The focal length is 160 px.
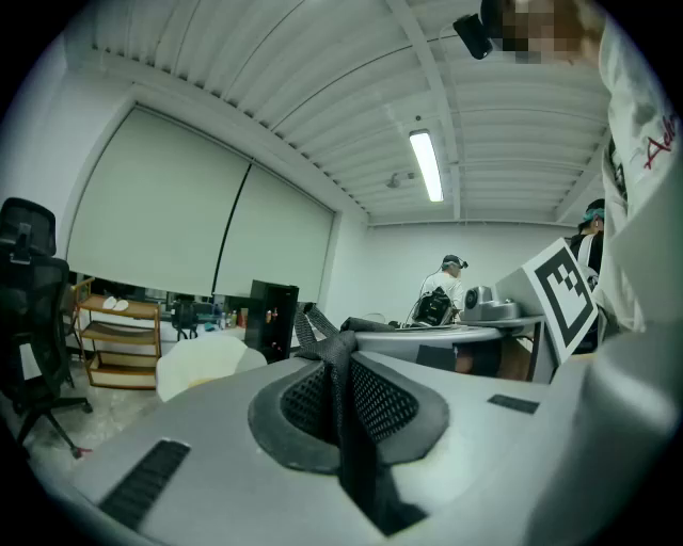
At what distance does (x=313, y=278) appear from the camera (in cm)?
274.9

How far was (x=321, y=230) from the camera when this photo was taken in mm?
2842

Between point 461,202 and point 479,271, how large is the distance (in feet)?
4.072

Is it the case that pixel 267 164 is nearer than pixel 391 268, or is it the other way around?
pixel 267 164

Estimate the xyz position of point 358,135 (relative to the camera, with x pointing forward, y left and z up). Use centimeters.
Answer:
(158.6, -18.3, 160.4)

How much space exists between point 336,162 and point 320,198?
0.695m

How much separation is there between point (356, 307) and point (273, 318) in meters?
2.108

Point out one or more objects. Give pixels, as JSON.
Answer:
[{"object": "strap", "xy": [344, 427]}]

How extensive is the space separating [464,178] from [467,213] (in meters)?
0.870

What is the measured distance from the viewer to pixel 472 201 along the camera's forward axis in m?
2.139

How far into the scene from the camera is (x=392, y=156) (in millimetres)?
1795

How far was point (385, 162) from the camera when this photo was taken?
76.23 inches

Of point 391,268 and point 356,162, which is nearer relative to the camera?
point 356,162

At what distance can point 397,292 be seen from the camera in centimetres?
310.3

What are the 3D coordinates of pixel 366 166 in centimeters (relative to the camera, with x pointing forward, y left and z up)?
(209.6, -34.8, 150.9)

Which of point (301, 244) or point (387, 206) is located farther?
point (387, 206)

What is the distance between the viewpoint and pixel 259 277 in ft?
6.524

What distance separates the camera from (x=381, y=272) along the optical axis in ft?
11.050
